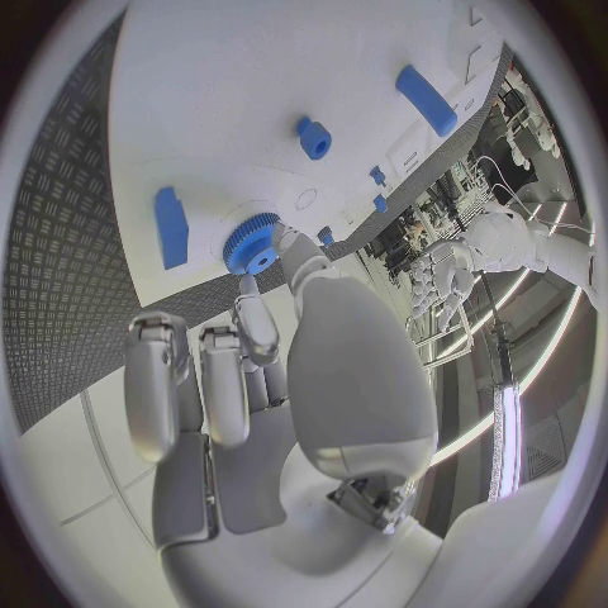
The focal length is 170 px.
Query: Could you work out the distance between the small blue block seen at (171, 227) and the spot at (324, 219)? A rough figure will do.
Result: Roughly 20 cm in a straight line.
Query: Could you work out the distance between the spot at (156, 194) and the spot at (261, 203)? A rough figure will do.
Result: Roughly 8 cm in a straight line.
Query: Could you work out the distance between the spot at (276, 172) and the spot at (195, 252)? A rough figure will do.
Result: Roughly 8 cm in a straight line.
Query: Could you work out the distance between the spot at (215, 170) and the spot at (155, 247)? A rough figure will do.
Result: Roughly 6 cm in a straight line.
Query: I want to know how far the small blue block seen at (171, 227) is from the camera. A rough figure will do.
Result: Estimated at 6 cm.
Query: Tell me the distance from the viewpoint to the spot at (215, 170). A rough figure will do.
Result: Approximately 7 cm.
